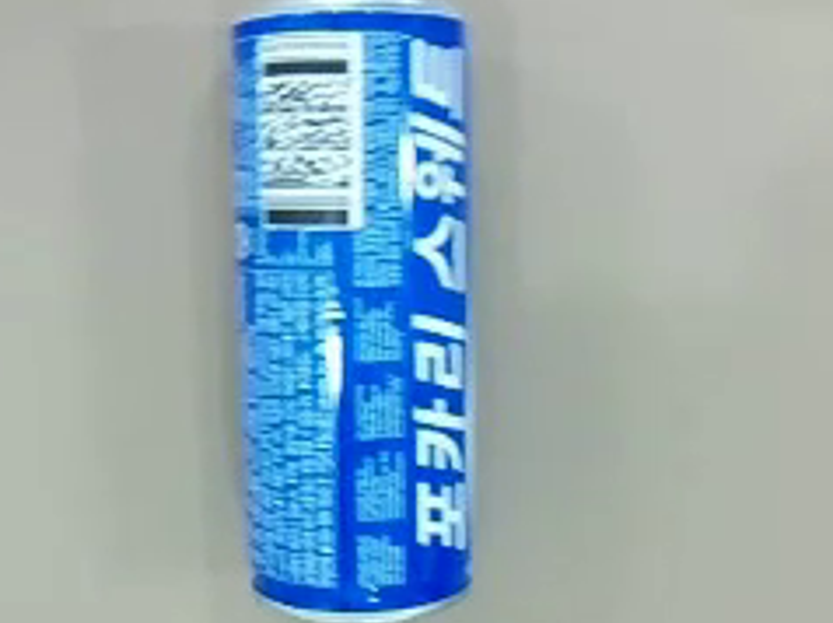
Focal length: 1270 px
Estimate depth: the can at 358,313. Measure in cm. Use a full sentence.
The can at 358,313 lies at roughly 25.6 centimetres from the camera.
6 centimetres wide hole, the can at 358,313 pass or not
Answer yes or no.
yes
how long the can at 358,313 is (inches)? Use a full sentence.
The overall length of the can at 358,313 works out to 5.1 inches.
